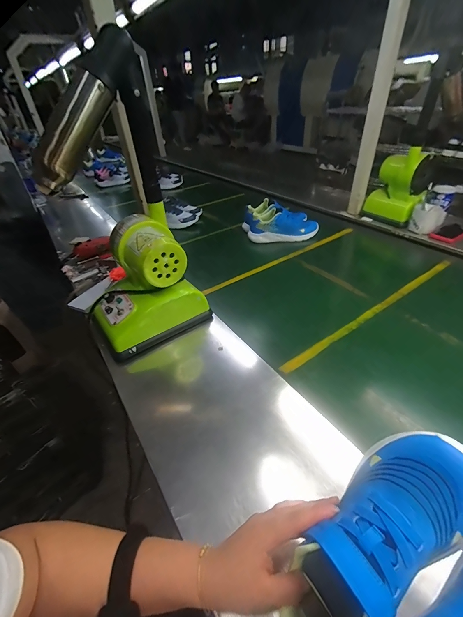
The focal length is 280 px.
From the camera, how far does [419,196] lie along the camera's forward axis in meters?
0.953

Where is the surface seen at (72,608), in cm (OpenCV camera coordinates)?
(-14.5, 27.3, 25.6)

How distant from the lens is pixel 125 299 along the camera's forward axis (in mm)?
612

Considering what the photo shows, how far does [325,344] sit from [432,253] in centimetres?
70.2

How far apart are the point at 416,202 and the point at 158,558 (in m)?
1.145

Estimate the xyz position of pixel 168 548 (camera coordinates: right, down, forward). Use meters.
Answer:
(-0.065, 0.246, 0.289)

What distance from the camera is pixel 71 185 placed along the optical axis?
1596 mm

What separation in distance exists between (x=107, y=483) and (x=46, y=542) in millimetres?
888

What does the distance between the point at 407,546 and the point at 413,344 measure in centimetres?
50.4

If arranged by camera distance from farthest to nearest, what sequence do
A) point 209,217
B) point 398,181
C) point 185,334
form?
point 209,217 → point 398,181 → point 185,334

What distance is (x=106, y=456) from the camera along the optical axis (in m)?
1.116

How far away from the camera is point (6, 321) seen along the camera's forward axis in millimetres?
1322

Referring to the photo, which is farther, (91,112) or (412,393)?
(412,393)

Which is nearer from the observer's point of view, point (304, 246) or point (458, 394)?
point (458, 394)

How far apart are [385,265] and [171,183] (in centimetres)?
122.3

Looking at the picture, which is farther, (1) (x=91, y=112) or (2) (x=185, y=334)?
(2) (x=185, y=334)

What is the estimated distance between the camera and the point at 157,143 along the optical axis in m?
2.157

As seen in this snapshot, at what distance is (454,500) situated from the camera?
0.221 metres

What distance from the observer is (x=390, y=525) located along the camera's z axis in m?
0.227

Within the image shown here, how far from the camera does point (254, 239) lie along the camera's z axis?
104.4cm

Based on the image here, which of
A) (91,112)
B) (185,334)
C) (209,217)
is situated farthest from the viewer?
(209,217)

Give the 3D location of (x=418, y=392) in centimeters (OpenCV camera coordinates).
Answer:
(40.0, 18.0, 60.4)

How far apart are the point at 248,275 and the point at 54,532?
72.2 cm
